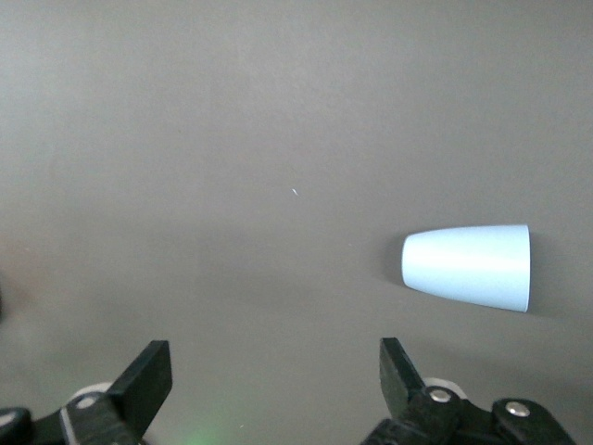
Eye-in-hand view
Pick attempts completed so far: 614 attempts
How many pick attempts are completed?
614 pick attempts have been completed.
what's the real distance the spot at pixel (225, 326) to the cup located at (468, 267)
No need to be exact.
about 13 inches
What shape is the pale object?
A tapered cylinder
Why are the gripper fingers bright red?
The gripper fingers are black, not red.
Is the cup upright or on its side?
The cup is lying on its side.
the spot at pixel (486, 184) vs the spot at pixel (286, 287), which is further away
the spot at pixel (286, 287)
